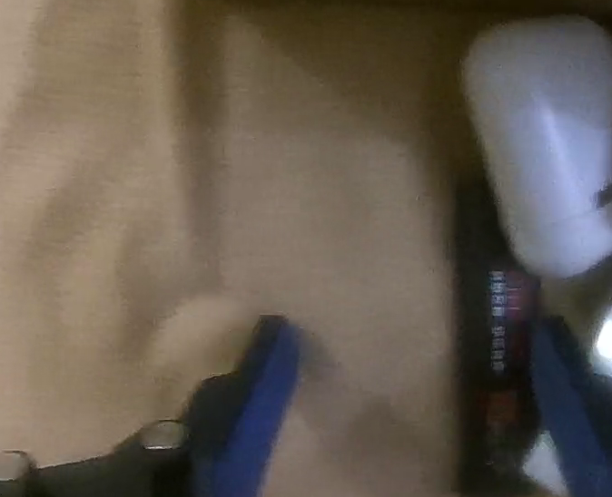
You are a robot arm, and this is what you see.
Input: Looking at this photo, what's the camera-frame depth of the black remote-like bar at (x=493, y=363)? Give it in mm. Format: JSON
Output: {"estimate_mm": 117}
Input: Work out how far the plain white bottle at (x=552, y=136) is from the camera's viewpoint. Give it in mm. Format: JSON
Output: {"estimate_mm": 95}
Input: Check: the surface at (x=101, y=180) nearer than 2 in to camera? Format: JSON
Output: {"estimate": false}
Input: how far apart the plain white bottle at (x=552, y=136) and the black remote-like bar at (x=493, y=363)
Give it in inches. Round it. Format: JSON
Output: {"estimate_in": 2}
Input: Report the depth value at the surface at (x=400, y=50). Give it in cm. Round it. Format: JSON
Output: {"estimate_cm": 11}
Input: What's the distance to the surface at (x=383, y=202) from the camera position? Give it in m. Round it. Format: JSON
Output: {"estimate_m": 0.12}
